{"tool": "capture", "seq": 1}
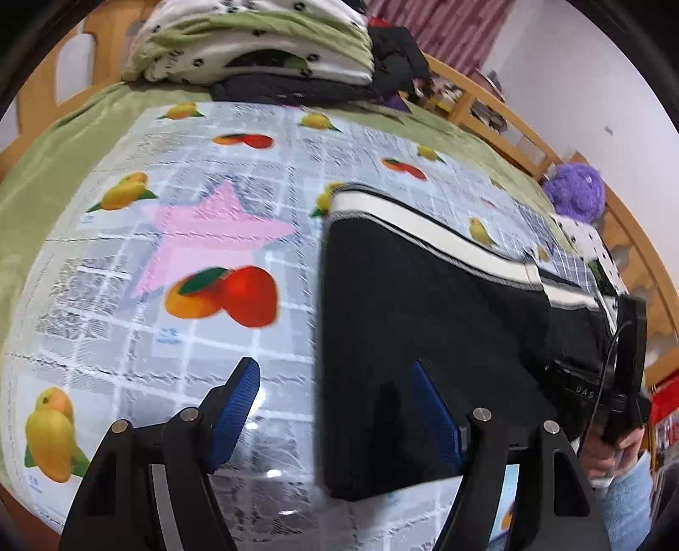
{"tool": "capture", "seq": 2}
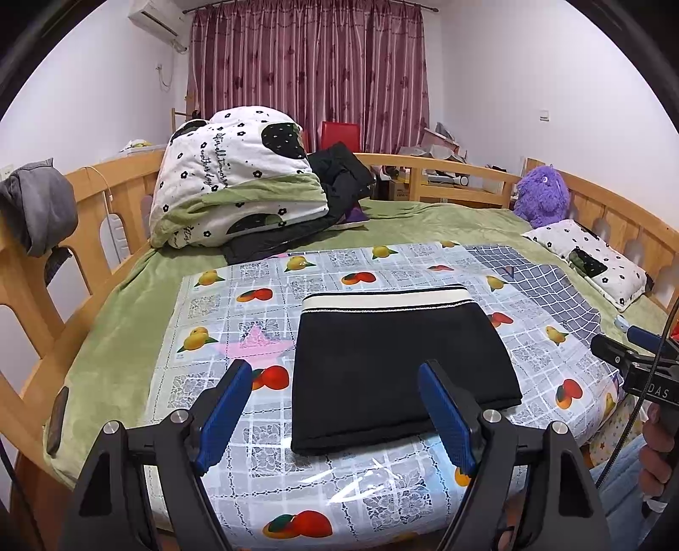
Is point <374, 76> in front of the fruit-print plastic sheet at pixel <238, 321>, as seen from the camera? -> no
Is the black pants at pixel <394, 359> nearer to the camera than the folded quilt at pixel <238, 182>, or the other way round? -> the black pants
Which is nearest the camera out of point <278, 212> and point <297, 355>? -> point <297, 355>
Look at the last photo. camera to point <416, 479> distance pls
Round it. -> 25 cm
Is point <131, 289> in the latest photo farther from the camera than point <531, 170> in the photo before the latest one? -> no
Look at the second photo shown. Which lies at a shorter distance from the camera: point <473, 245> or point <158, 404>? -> point <158, 404>
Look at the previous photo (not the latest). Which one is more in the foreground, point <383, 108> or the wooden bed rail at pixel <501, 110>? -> point <383, 108>
